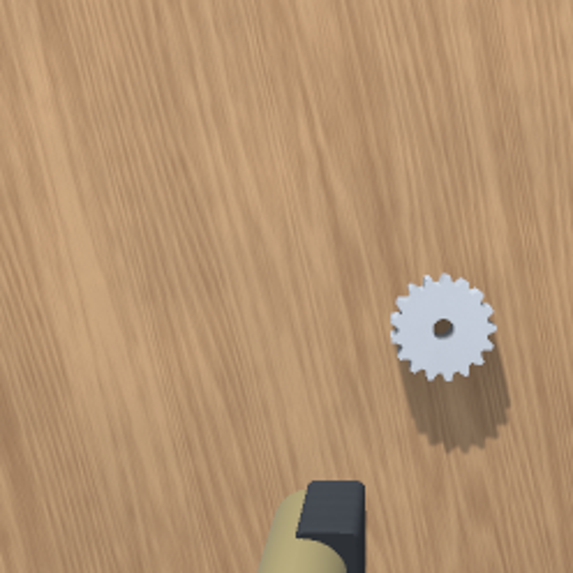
1. Not the pixel distance, the real one: how far is the gear @ (447, 345) from the surface at (541, 553)? Answer in a sentence.
The distance is about 12.4 cm.
2. Not the pixel distance, the real one: how far is the surface at (225, 407) from the surface at (19, 5)? Answer in a sentence.
The distance is about 20.5 cm.
3. Not the pixel distance, the real one: how far is the surface at (135, 118) from the surface at (384, 447)? Answer in a sentence.
The distance is about 19.5 cm.
4. What is the distance between the camera and the gear @ (447, 345)? Tell me briefly.
Maybe 36.4 cm.
5. what is distance of the surface at (225, 407) to the camera
Answer in a sentence.
Its depth is about 40.1 cm.
6. camera to the surface at (19, 5) distance pls
Tell me briefly.
Close to 39.7 cm.
7. Distance of the surface at (135, 118) from the lens? Tell me briefly.
Approximately 39.5 cm.
